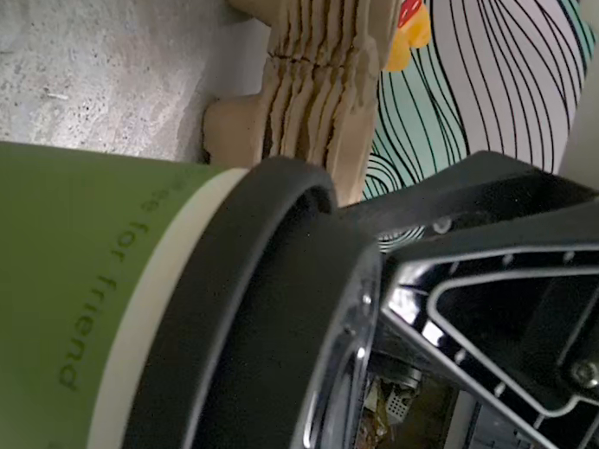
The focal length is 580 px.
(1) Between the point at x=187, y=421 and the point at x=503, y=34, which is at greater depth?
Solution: point at x=503, y=34
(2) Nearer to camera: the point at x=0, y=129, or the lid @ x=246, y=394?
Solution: lid @ x=246, y=394
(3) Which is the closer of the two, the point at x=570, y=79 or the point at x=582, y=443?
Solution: point at x=582, y=443
